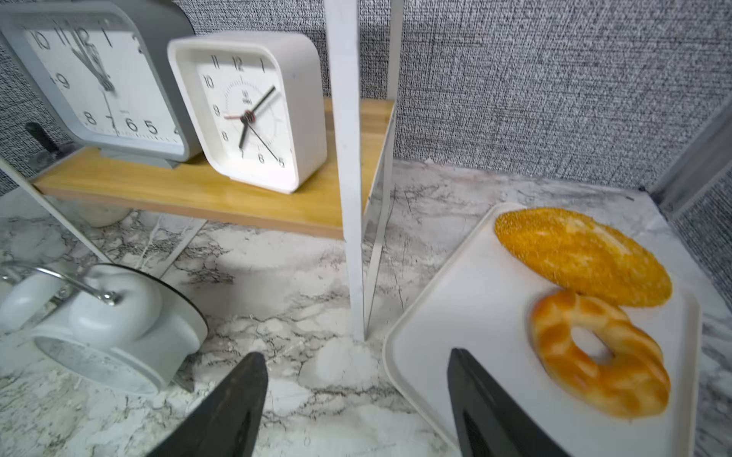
Compared with the white tray at column 469, row 310, the small white clock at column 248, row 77 sits to the left in the photo.
Vertical direction in the photo, the small white clock to the white tray at column 469, row 310: down.
Along the camera's depth axis, the white tray at column 469, row 310 relative to the small white clock is farther.
